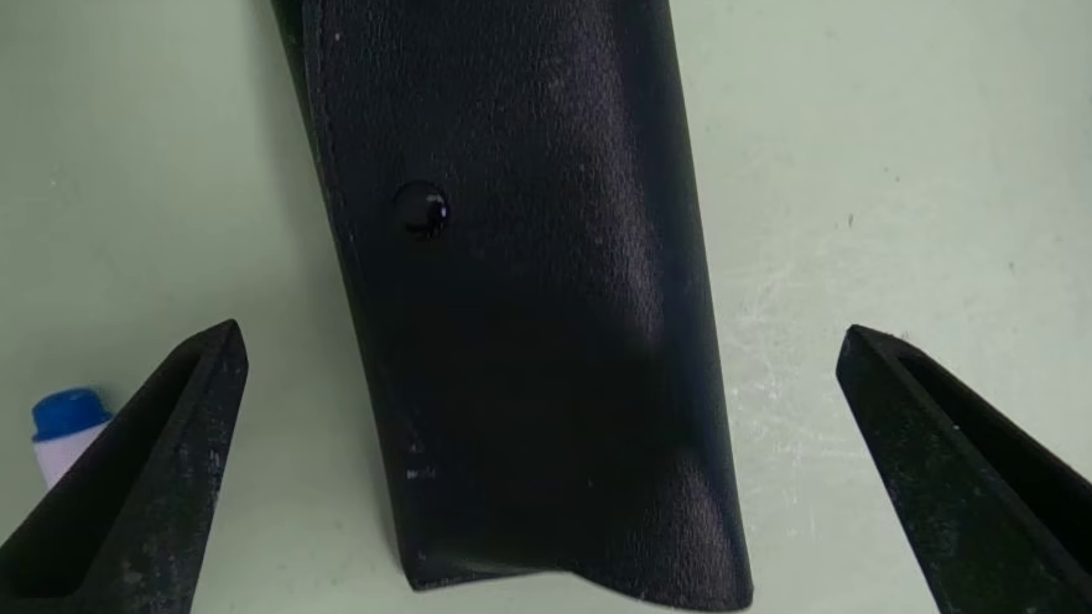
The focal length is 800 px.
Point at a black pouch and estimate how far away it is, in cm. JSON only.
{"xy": [477, 37], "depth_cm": 13.2}
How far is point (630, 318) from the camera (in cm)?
14.1
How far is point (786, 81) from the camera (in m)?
0.17
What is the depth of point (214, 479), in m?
0.11
